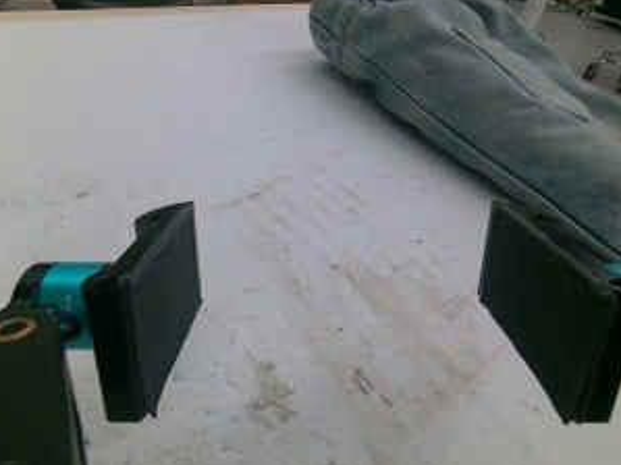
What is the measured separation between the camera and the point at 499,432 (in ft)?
0.479

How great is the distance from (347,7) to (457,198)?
151 mm

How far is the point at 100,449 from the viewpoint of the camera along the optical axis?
0.118 metres

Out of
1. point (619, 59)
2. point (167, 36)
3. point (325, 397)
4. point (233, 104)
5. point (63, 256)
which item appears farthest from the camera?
point (619, 59)

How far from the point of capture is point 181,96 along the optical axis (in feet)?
0.894

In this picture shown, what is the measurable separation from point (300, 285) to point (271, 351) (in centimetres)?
3.3

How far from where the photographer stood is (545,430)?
15.0 centimetres

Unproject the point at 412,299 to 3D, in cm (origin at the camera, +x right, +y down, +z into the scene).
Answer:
(4.1, 2.7, 18.2)

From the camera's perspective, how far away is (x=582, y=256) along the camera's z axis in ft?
0.270

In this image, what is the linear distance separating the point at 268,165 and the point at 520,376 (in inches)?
5.87

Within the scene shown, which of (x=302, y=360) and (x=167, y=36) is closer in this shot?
(x=302, y=360)

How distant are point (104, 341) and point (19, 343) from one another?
0.043 ft

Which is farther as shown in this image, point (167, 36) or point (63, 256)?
point (167, 36)

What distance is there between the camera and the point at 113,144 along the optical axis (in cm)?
22.2

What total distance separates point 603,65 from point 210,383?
359.3 cm

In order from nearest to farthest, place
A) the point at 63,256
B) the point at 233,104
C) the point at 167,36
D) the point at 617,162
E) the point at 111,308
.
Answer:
1. the point at 111,308
2. the point at 63,256
3. the point at 617,162
4. the point at 233,104
5. the point at 167,36

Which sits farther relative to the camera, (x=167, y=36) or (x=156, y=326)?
(x=167, y=36)

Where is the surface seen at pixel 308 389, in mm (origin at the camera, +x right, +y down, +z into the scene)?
(-1, 50, 144)

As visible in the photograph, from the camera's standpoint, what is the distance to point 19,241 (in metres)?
0.165

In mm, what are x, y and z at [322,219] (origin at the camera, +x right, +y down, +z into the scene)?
(6, -6, 209)

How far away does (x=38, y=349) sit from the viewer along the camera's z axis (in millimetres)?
62

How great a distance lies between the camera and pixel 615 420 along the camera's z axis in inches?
6.26
